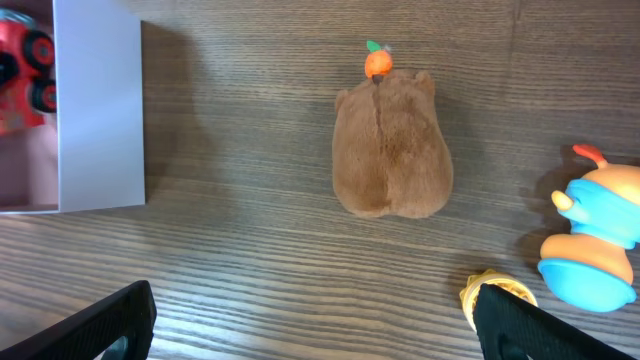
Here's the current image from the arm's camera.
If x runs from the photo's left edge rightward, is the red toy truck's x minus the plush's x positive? No
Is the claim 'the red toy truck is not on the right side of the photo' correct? Yes
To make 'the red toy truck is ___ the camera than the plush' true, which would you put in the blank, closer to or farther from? Farther from
